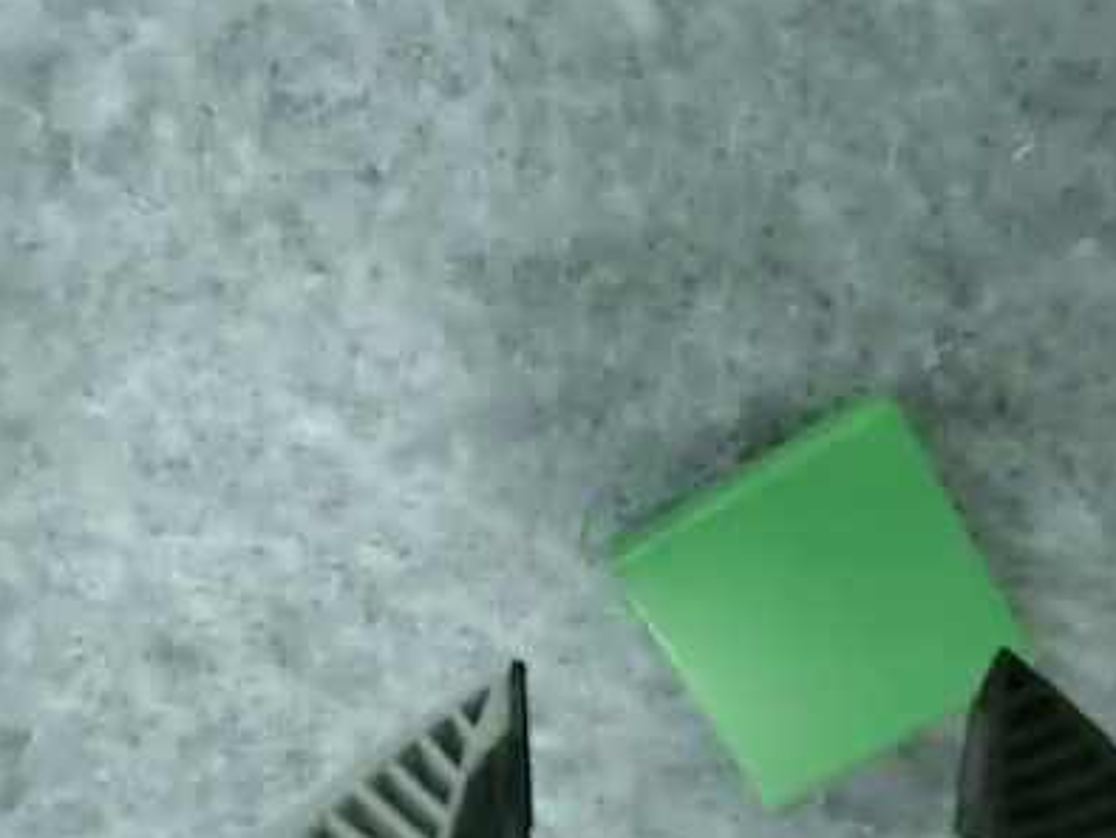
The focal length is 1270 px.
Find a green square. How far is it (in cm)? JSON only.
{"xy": [820, 595], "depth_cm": 13.9}
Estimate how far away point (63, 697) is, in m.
0.149
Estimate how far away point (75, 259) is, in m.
0.135
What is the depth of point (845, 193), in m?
0.137
